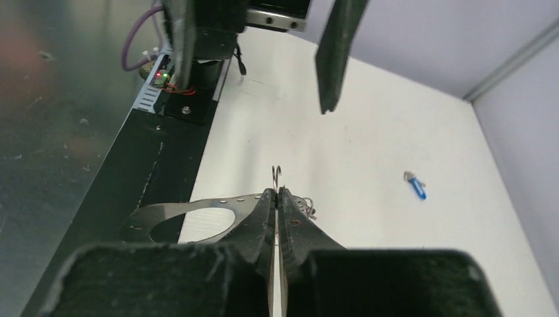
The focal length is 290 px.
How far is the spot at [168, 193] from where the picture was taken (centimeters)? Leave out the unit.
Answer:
40.6
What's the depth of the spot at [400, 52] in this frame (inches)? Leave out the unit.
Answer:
30.8
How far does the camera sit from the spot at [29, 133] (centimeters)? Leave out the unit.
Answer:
38.6
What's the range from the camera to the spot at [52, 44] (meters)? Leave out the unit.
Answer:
0.470
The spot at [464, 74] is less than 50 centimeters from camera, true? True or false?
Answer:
false
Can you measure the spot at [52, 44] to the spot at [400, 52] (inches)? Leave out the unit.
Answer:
30.9
